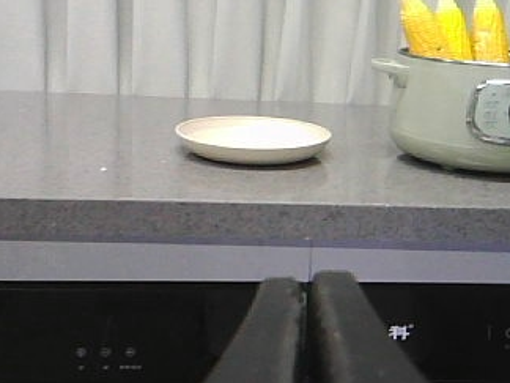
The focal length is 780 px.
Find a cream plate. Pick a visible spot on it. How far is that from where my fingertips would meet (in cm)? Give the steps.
Where the fingertips would meet: at (303, 325), depth ≈ 12.0 cm
Cream plate: at (221, 139), depth ≈ 96.4 cm
Ahead = object depth - fingertip depth = 96.4 - 12.0 = 84.4 cm
Right of the fingertips ≈ -10.0 cm
Down from the fingertips ≈ -1.9 cm
Straight-line distance = sqrt(ahead^2 + right^2 + down^2) = sqrt(84.4^2 + (-10.0)^2 + (-1.9)^2) = 85.0 cm
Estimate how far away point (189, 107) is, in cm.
130.2
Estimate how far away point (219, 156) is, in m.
0.894
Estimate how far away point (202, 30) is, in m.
1.383
